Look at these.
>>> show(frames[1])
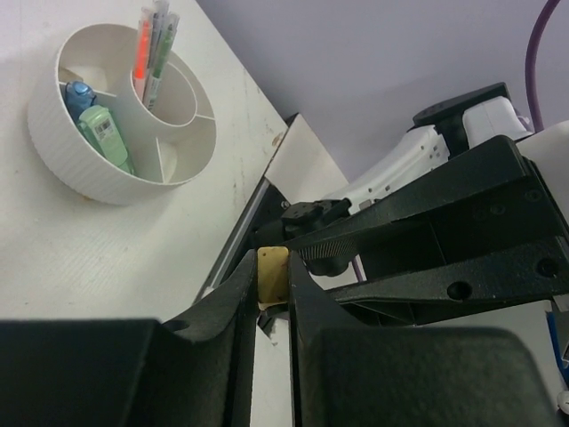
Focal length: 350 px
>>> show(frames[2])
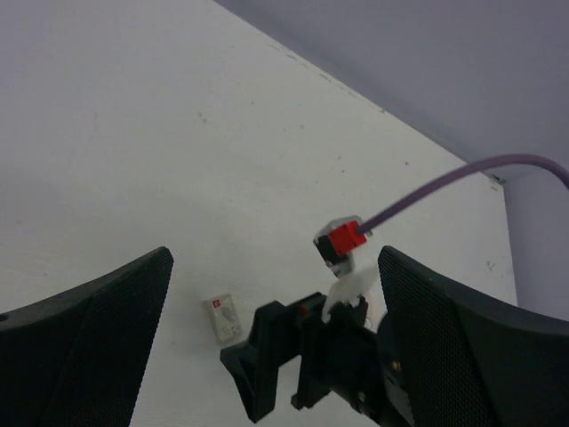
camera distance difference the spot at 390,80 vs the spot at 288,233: 8 inches
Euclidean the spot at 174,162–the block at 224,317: 9 inches
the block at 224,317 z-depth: 17 inches
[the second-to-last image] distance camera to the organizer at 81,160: 10 inches
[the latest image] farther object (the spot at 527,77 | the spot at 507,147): the spot at 507,147
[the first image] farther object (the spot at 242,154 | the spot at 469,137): the spot at 242,154
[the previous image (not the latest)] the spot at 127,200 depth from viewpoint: 12 inches
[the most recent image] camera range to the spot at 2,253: 14 inches
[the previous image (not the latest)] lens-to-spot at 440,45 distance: 20 inches
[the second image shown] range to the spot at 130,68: 19 inches
